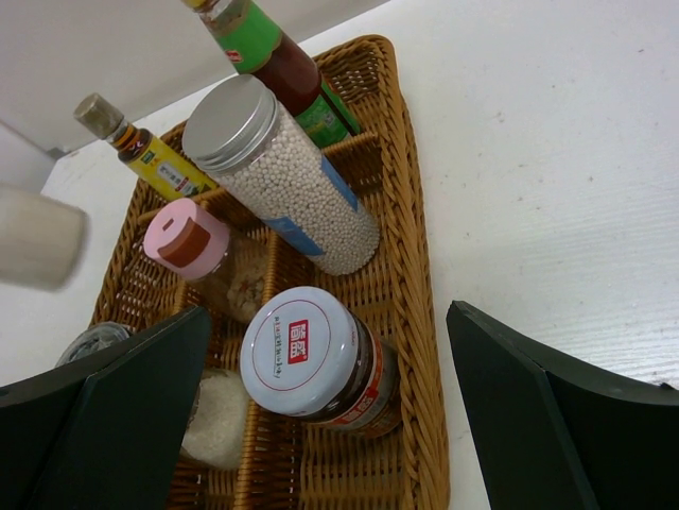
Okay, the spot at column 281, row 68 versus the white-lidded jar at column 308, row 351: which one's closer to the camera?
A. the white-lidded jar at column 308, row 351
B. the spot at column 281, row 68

A. the white-lidded jar at column 308, row 351

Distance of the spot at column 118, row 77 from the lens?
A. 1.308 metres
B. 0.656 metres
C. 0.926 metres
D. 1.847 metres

B. 0.656 metres

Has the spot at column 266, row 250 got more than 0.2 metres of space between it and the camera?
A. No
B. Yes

B. Yes

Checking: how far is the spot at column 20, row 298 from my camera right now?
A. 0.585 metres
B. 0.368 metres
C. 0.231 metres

A. 0.585 metres

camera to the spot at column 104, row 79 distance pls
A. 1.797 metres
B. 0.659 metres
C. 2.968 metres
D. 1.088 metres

B. 0.659 metres

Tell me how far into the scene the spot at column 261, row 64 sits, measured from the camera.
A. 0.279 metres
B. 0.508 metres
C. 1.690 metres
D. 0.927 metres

A. 0.279 metres

